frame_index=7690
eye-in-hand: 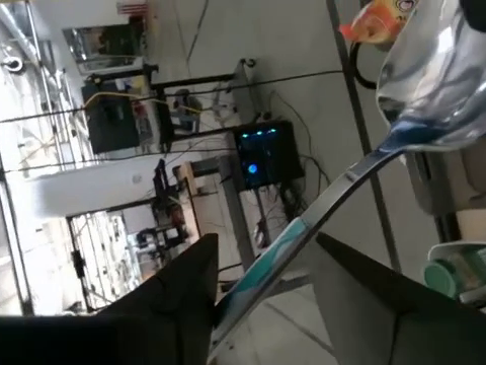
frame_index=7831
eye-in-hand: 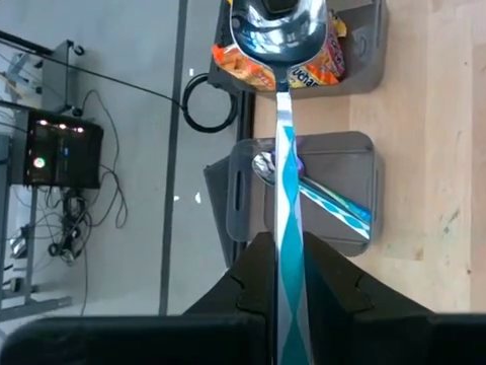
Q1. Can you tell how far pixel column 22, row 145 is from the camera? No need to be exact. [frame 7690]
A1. 13 ft

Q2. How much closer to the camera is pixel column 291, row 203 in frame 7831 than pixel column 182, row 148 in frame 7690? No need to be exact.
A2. 10 ft

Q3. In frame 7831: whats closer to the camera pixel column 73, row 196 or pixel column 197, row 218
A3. Pixel column 197, row 218

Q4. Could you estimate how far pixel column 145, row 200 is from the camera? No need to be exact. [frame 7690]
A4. 13 ft

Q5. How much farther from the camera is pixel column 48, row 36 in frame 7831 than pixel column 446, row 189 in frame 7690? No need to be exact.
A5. 9 ft

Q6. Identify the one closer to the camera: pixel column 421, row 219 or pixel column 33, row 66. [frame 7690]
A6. Pixel column 421, row 219

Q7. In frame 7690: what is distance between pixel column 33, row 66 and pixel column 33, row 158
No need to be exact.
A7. 5 ft

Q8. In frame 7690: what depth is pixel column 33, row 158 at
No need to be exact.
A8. 13 ft

